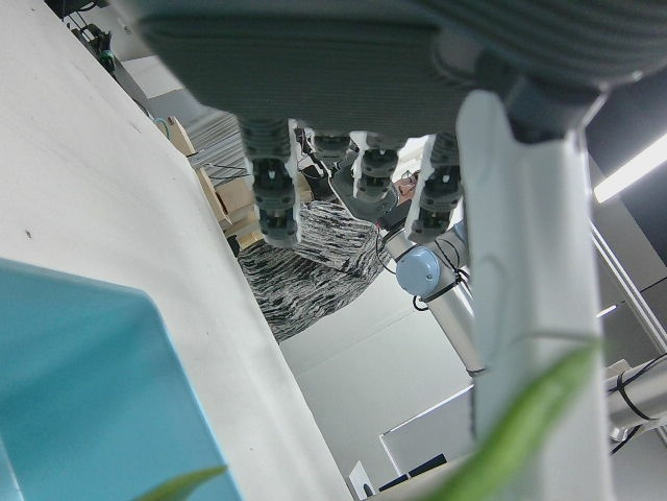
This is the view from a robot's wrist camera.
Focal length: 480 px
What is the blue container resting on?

It is resting on a white tabletop.

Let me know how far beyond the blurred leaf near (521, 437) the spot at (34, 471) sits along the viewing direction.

The spot at (34, 471) sits 0.179 metres further back.

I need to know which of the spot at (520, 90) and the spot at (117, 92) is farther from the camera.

The farther one is the spot at (117, 92).

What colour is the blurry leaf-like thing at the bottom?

Bright green.

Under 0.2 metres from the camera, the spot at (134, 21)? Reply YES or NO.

YES

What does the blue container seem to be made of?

It seems to be made of plastic.

